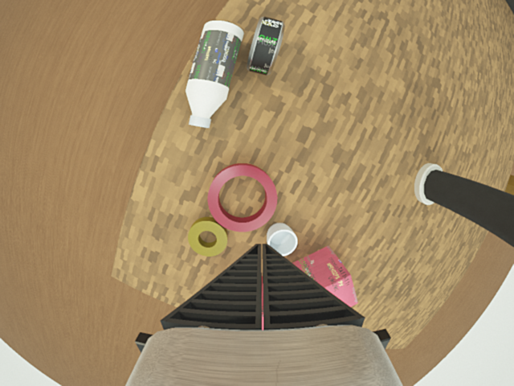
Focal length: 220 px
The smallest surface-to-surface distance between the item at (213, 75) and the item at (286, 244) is 18.7 cm.
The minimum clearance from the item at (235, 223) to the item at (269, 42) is 13.5 cm.
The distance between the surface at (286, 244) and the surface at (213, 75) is 29.3 cm.
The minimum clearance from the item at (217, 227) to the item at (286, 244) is 6.6 cm.
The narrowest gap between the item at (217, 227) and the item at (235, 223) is 0.4 cm.
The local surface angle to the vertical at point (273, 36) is 87 deg.
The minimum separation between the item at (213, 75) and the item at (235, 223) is 6.5 cm.
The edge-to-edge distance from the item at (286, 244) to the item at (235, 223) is 1.7 cm.
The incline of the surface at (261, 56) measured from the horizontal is 45 deg.
